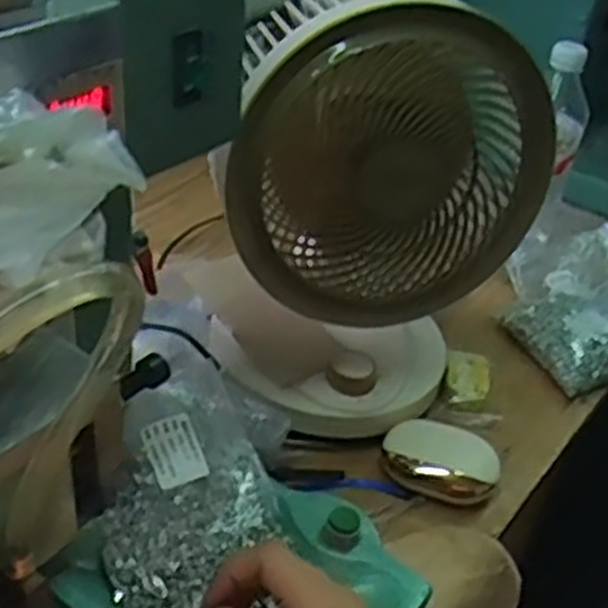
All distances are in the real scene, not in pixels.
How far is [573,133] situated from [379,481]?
0.430 m

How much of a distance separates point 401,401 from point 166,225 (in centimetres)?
36.9

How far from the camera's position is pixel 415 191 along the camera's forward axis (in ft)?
1.960

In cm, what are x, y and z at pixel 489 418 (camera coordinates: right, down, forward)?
(15.3, 9.5, 74.0)

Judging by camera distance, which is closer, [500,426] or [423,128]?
[423,128]

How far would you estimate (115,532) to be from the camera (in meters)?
0.523

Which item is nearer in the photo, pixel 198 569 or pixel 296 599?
pixel 296 599

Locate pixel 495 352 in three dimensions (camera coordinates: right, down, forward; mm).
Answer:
(178, 45, 837)

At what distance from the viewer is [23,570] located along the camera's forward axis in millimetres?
283

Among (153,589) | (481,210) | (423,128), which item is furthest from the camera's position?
(481,210)

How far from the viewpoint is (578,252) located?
3.040 feet

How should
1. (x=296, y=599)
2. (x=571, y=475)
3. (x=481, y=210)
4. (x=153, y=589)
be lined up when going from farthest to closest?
(x=571, y=475) → (x=481, y=210) → (x=153, y=589) → (x=296, y=599)

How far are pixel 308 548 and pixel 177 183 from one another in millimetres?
561

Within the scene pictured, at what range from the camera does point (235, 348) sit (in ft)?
2.336

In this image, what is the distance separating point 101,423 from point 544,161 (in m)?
0.401

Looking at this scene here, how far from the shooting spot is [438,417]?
72.0 cm

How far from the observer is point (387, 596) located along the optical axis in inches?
20.36

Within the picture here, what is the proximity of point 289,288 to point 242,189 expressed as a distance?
0.074m

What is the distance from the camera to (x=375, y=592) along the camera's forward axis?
1.702 feet

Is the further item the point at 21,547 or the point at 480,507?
the point at 480,507

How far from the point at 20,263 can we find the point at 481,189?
480mm

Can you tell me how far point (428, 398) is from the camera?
2.366ft

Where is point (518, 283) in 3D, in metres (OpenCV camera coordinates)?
(0.215, -0.020, 0.899)
